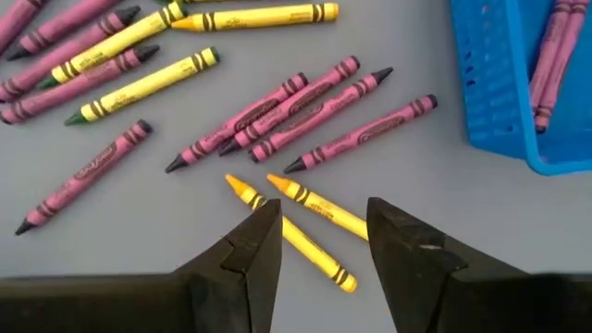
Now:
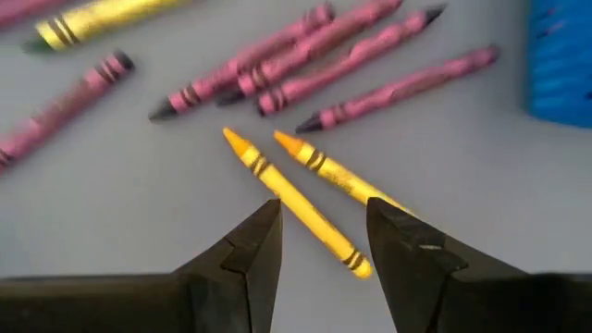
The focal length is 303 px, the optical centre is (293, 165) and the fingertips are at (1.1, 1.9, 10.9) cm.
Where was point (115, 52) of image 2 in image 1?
[137, 120]
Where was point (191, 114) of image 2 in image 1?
[199, 165]
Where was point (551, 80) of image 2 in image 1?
[483, 117]
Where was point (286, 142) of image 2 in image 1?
[276, 182]
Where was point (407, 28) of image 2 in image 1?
[364, 86]
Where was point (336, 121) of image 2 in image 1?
[315, 162]
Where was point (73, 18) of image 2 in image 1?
[106, 97]
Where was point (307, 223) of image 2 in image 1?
[297, 246]
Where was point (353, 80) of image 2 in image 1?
[325, 129]
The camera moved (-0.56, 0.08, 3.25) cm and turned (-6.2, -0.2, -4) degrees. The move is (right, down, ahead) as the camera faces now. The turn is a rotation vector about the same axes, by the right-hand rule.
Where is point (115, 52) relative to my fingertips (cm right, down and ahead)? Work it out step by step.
In image 1: (137, 120)
Lens distortion: small
With the camera's turn undone = (137, 120) rotated by (6.2, 0.2, 4) degrees = (139, 75)
Shift in x = 139 - 115 = 24 px
Pixels from centre = 139 - 293 = -154 px
Depth = (focal length * move right - pixels from centre * move ahead) / shift = (303 * (-0.56) - (-154) * 3.25) / 24 = (-169.68 - (-500.5)) / 24 = 330.82 / 24 = 13.8 cm
Right of the camera = (x - centre x) * depth / focal length = (115 - 293) * 13.8 / 303 = -8.1 cm
Down from the camera = (y - centre y) * depth / focal length = (52 - 165) * 13.8 / 303 = -5.1 cm
Offset = (right, down, depth) - fingertips = (-8.1, -5.1, 13.8) - (1.1, 1.9, 10.9) = (-9.2, -7.0, 2.9) cm
If I closed now, would that point be between the fingertips? no
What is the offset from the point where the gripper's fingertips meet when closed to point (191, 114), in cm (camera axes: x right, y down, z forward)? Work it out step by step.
In image 1: (199, 165)
Lens distortion: small, but there's too little parallax to triangulate reliably
Estimated depth: about 13.6 cm
Right of the camera = (x - centre x) * depth / focal length = (191 - 293) * 13.6 / 303 = -4.6 cm
Down from the camera = (y - centre y) * depth / focal length = (114 - 165) * 13.6 / 303 = -2.3 cm
Offset = (right, down, depth) - fingertips = (-4.6, -2.3, 13.6) - (1.1, 1.9, 10.9) = (-5.7, -4.2, 2.7) cm
If I closed now, would that point be between the fingertips? no
